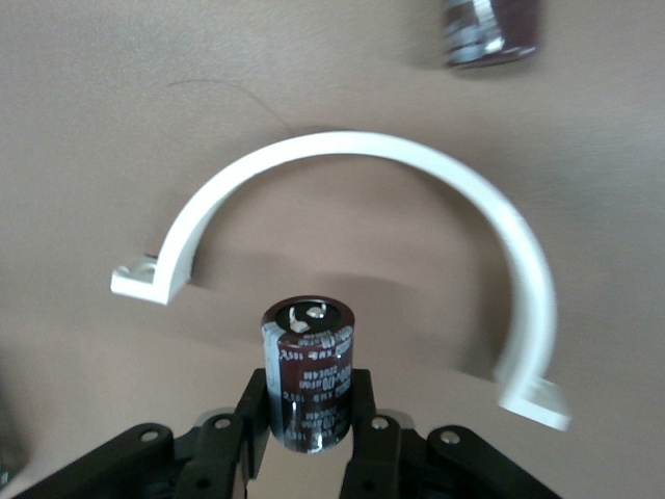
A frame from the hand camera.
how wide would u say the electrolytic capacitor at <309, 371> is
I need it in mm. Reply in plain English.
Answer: The physical width of the electrolytic capacitor at <309, 371> comes out to 28 mm.
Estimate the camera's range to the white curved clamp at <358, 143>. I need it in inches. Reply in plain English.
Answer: In camera coordinates, the white curved clamp at <358, 143> has a depth of 5.5 in.
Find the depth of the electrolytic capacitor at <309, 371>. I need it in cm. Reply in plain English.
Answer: The electrolytic capacitor at <309, 371> appears at a camera distance of 12.4 cm.
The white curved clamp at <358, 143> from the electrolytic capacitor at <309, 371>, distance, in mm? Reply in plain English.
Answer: The Euclidean distance from the white curved clamp at <358, 143> to the electrolytic capacitor at <309, 371> measures 77 mm.
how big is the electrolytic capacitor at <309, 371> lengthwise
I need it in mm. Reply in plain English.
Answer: At full length, the electrolytic capacitor at <309, 371> measures close to 52 mm.
